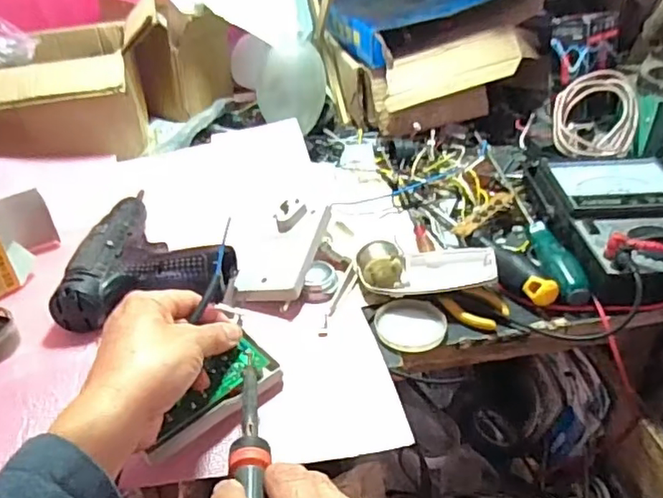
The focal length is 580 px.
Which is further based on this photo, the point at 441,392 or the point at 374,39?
the point at 374,39

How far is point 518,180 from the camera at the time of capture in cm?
62.9

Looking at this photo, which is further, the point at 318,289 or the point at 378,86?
the point at 378,86

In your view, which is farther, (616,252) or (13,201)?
(13,201)

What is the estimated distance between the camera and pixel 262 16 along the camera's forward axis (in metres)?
0.738

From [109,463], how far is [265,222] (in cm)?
29.4

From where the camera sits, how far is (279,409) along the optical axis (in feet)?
1.367

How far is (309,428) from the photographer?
0.404 meters

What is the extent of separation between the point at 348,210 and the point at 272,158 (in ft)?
0.398

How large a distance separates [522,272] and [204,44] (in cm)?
50.4

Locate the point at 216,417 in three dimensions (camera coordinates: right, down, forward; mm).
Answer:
(-81, 119, 398)

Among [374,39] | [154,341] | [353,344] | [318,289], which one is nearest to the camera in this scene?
[154,341]

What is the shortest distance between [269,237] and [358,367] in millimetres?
160

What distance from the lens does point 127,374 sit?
1.021 ft

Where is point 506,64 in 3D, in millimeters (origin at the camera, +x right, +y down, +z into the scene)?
(202, -215, 694)

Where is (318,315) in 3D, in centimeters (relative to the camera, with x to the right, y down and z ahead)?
(-1.2, 5.6, 48.6)

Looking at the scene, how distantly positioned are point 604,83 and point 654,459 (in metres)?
0.395

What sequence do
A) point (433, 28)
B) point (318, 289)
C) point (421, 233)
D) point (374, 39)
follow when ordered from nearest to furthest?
point (318, 289), point (421, 233), point (374, 39), point (433, 28)

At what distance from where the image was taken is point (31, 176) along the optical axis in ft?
2.108

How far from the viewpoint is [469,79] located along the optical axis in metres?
0.698

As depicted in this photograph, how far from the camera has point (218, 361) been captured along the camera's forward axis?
41.6cm

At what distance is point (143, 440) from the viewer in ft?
1.101

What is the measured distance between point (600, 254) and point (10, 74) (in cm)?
63.0
